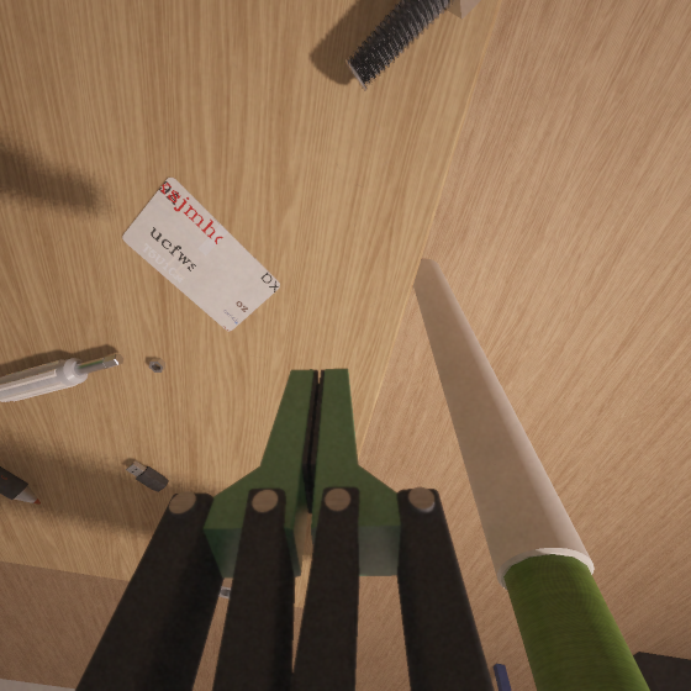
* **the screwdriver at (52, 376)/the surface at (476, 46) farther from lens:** the screwdriver at (52, 376)
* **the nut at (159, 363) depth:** 0.26 m
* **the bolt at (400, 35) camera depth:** 0.15 m
